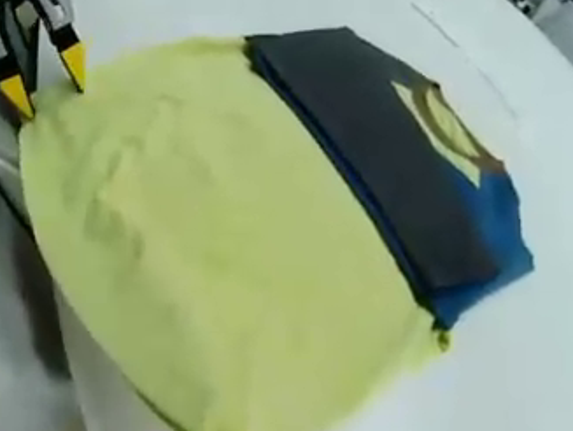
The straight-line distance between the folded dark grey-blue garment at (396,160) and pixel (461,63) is 11.3 in.
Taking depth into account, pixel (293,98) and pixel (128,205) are 7.0 in apart.
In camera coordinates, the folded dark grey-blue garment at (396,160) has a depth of 12.5 in.
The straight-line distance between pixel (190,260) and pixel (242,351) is 2.6 in.
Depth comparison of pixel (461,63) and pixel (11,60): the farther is pixel (461,63).
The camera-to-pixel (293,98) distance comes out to 13.0 in.
